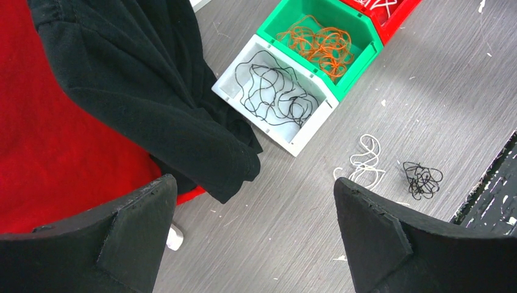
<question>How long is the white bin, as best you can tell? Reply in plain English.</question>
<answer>Estimated 183 millimetres.</answer>
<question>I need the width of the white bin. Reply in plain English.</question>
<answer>Probably around 118 millimetres.</answer>
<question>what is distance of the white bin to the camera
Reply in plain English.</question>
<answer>Estimated at 453 millimetres.</answer>
